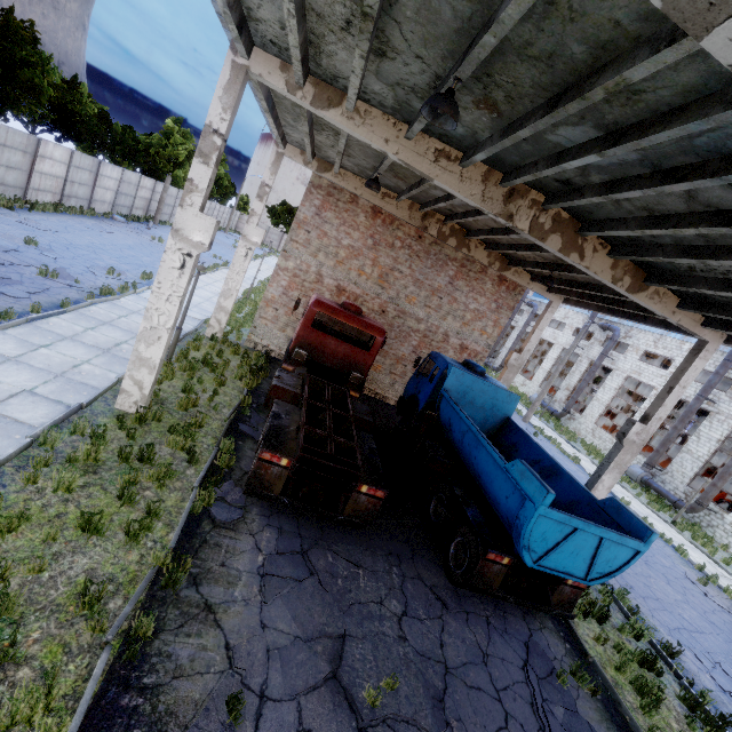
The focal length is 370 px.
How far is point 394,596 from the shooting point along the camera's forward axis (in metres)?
7.18

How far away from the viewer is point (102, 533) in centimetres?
570

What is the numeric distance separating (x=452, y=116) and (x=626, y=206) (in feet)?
14.5

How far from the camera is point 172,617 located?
16.7 ft

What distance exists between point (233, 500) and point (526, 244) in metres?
11.6

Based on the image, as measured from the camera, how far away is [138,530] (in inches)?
230

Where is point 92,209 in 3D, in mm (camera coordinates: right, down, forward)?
(-19225, -10957, 25688)

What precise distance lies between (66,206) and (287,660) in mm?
30138

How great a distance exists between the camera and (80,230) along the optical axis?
21.1 m

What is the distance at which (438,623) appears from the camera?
23.2 feet

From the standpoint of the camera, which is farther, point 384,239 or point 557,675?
point 384,239

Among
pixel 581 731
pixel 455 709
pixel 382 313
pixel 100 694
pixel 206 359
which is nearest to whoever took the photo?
pixel 100 694

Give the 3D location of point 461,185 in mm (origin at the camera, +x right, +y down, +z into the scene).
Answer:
(2045, -3857, 7836)

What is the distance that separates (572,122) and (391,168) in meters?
6.89

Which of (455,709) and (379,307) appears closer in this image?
(455,709)

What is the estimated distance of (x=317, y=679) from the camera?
16.8 feet

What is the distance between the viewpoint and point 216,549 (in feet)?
20.8

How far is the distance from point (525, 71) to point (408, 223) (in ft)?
34.8

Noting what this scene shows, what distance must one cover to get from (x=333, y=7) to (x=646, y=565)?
19.2m

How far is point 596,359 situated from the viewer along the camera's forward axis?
3428cm

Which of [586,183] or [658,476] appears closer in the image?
[586,183]

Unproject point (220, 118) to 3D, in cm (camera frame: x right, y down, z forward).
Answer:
(-277, -471, 696)

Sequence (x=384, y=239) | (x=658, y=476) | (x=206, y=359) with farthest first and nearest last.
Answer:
(x=658, y=476)
(x=384, y=239)
(x=206, y=359)
